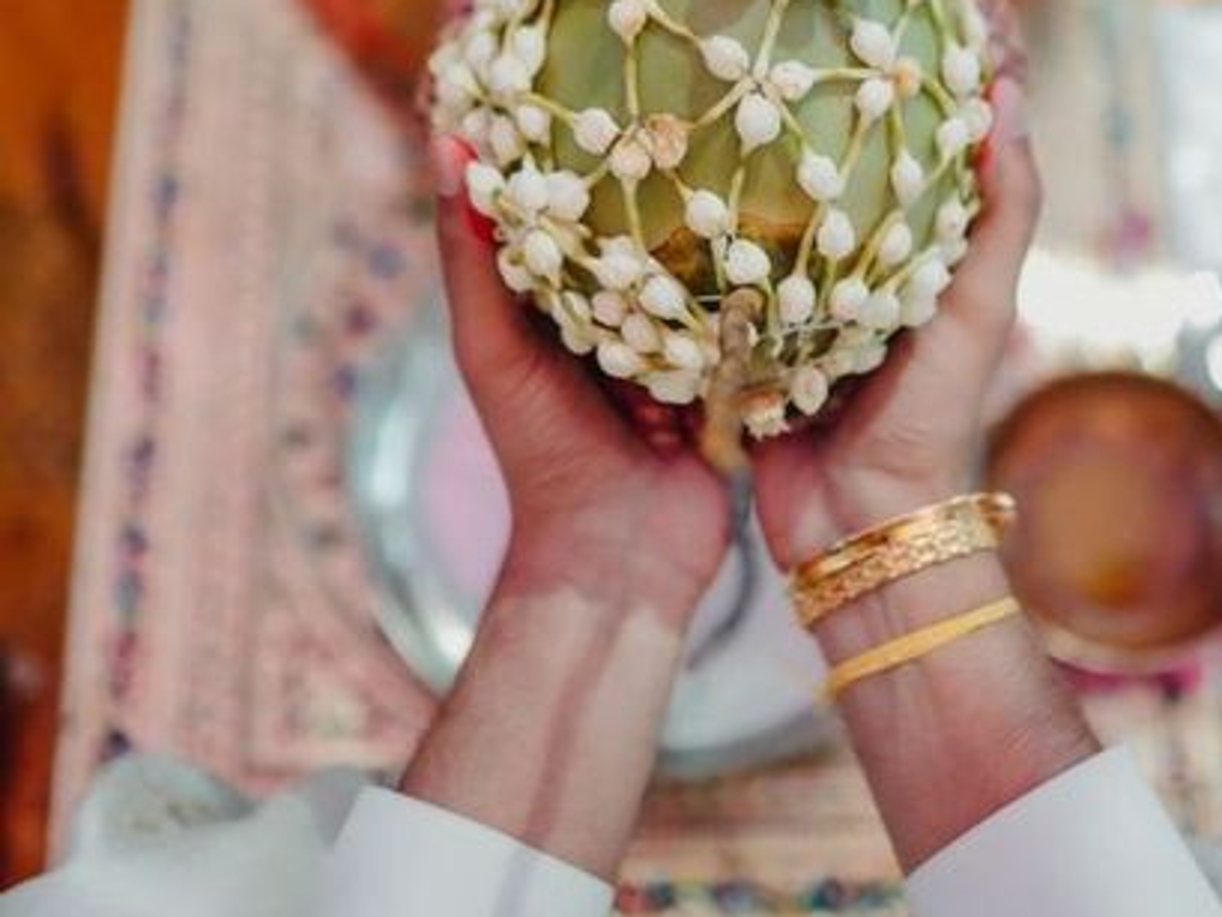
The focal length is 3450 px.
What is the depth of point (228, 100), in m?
1.360
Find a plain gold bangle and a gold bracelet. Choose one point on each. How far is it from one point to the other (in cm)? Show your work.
Plain gold bangle: at (918, 643), depth ≈ 91.2 cm
Gold bracelet: at (897, 551), depth ≈ 92.0 cm
Offset in the image plane ≈ 2.4 cm
Depth offset = 92.0 - 91.2 = 0.8 cm
Distance = sqrt(offset in the image plane^2 + depth offset^2) = sqrt(2.4^2 + 0.8^2) = 2.5 cm
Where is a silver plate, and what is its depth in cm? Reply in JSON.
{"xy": [467, 542], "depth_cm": 119.6}
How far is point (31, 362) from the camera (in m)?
1.345
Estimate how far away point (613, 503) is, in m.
0.951
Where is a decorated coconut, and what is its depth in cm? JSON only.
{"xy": [727, 106], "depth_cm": 86.7}
